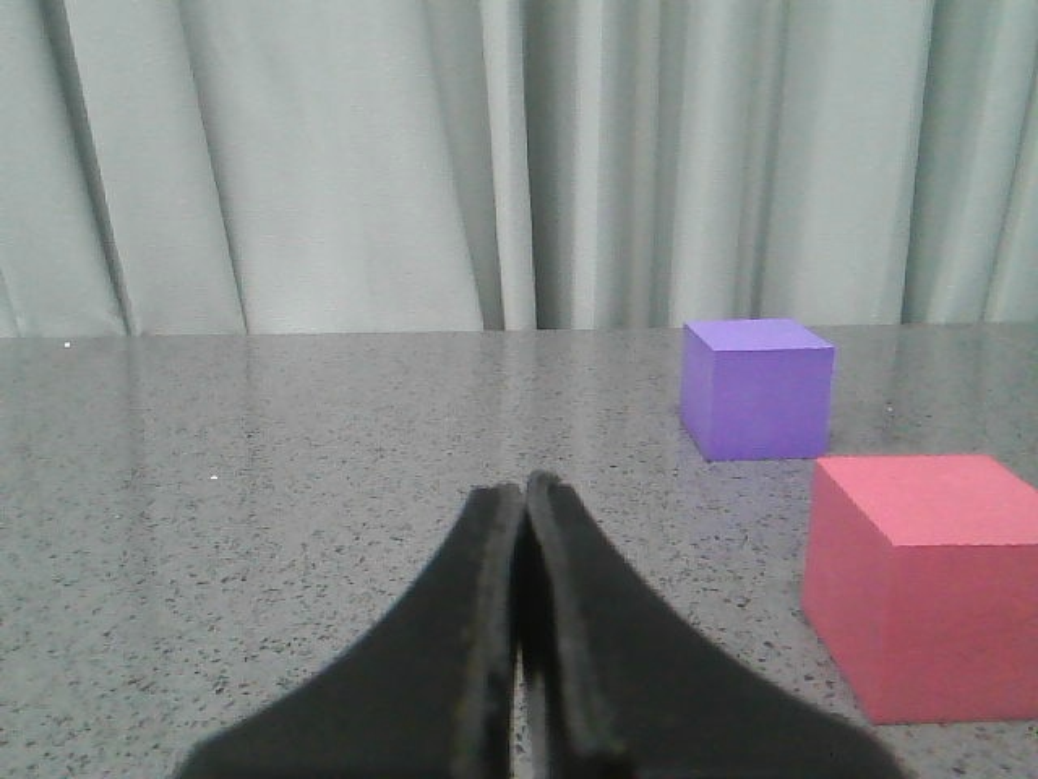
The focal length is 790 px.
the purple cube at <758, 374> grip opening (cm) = 8.0
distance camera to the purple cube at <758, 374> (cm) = 39.9
